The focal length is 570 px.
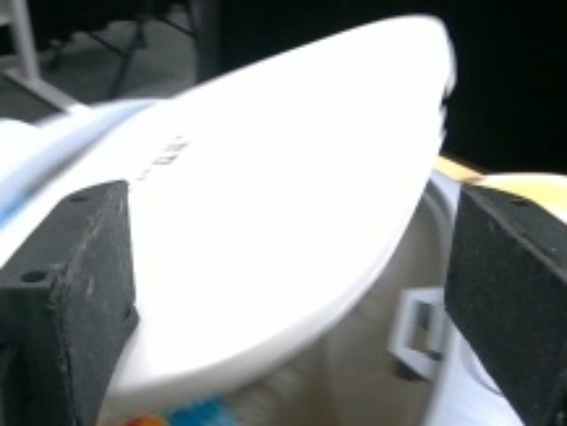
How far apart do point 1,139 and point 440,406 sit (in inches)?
6.98

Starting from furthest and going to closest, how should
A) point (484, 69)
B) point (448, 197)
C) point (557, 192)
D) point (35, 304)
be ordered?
point (484, 69), point (557, 192), point (448, 197), point (35, 304)

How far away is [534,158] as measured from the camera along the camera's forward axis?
4.086 ft

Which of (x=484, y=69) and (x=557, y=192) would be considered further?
(x=484, y=69)

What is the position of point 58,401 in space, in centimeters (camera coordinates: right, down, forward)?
(-3.1, 2.6, 7.5)

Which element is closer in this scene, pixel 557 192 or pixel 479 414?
pixel 479 414

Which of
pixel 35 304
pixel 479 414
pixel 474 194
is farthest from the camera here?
pixel 479 414

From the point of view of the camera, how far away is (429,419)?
5.46 inches

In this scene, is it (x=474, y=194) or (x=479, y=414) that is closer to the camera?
(x=474, y=194)

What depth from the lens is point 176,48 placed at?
94.99 inches

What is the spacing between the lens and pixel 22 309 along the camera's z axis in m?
0.071

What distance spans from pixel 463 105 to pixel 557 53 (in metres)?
0.231

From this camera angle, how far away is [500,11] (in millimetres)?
1182

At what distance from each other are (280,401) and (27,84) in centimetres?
205.3

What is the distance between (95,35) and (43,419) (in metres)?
2.564

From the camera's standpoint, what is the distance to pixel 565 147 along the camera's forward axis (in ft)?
3.899

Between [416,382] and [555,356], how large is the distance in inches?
3.46

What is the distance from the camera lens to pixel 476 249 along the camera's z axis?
10.3 cm

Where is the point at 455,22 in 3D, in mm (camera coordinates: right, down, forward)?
(368, -408, 1258)

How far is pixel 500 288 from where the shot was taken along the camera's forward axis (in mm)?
95

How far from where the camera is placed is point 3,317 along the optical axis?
71 millimetres

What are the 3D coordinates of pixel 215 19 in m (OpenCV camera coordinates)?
(-0.188, -0.529, 1.573)

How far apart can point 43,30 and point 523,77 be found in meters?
1.842
